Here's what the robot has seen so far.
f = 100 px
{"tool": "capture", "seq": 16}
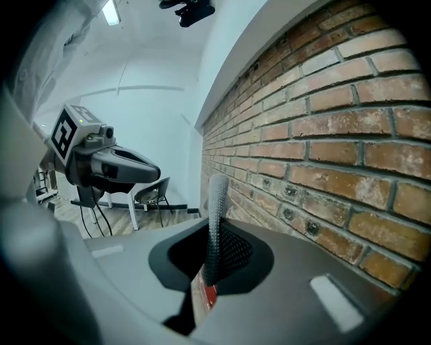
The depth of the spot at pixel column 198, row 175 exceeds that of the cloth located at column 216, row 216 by 1.503 m.
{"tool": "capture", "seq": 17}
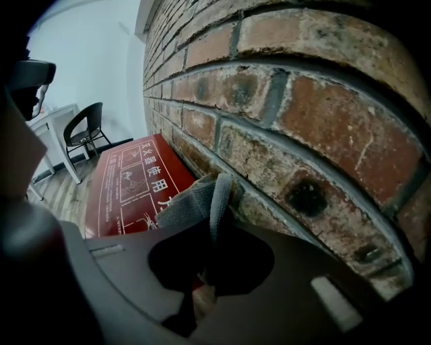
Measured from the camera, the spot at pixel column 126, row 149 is 0.212 m away.
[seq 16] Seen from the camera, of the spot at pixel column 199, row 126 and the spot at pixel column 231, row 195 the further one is the spot at pixel column 199, row 126.
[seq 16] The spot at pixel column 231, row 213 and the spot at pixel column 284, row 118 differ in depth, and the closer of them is the spot at pixel column 284, row 118.
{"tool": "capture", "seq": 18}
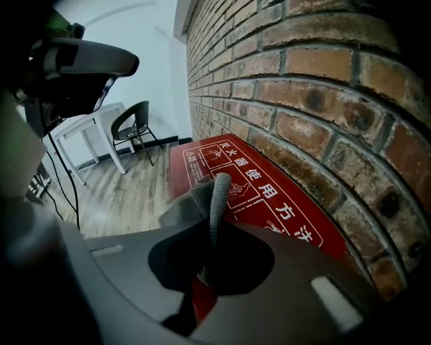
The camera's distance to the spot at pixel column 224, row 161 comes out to 0.200 m.
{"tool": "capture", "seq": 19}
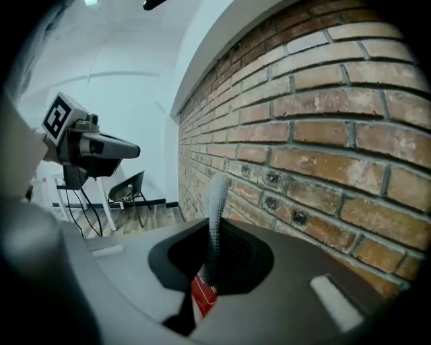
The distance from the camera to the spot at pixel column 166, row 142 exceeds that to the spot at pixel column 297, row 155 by 1.173 m.
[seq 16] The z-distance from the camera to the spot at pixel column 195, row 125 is 1.407 m.
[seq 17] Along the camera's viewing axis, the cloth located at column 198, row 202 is 0.107 m out.
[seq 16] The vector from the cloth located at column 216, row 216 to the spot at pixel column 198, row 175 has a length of 1.529 m.
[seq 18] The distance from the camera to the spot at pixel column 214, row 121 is 0.487 m.
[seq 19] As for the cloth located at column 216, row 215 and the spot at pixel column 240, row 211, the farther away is the spot at pixel column 240, row 211.
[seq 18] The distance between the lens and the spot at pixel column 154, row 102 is 1.077 m.
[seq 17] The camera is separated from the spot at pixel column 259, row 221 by 0.110 m.
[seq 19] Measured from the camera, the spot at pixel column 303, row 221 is 0.160 m away.
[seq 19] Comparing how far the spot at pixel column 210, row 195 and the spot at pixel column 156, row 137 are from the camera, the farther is the spot at pixel column 156, row 137.
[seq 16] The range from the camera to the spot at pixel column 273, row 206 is 0.289 m.
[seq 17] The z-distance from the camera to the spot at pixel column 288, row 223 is 0.080 m.
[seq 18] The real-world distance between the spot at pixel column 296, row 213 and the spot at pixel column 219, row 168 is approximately 0.138 m.
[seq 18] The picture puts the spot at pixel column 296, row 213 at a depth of 0.106 m.
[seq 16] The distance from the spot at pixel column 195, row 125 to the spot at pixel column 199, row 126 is 0.066 m.
